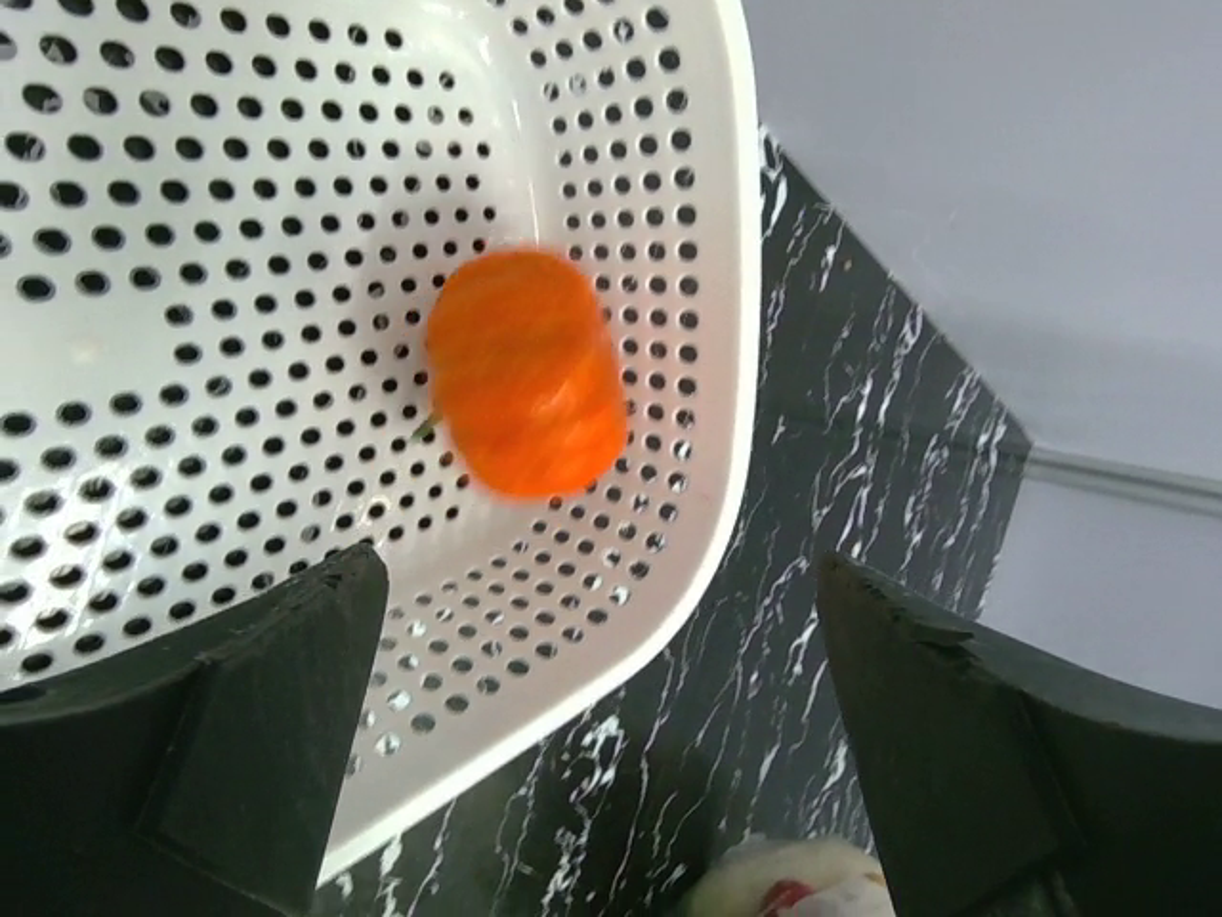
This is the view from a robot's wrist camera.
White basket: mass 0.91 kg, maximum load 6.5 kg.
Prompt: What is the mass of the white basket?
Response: 0.91 kg

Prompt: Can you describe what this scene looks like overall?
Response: A white plastic basket full of small holes sits on a dark surface with white marble-like veins, and a blurry orange item lies inside it. Two dark gripper fingers reach in from the bottom of the view, and a pale object with a red patch is partly visible at the bottom edge. A plain greyish-white surface fills the upper right.

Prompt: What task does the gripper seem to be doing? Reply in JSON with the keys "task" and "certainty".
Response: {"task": "picking up an item from a basket or placing one into it", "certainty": "medium"}

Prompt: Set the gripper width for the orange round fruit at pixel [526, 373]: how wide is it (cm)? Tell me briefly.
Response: Probably around 5.8 centimetres.

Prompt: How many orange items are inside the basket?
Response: There is one orange item in the basket.

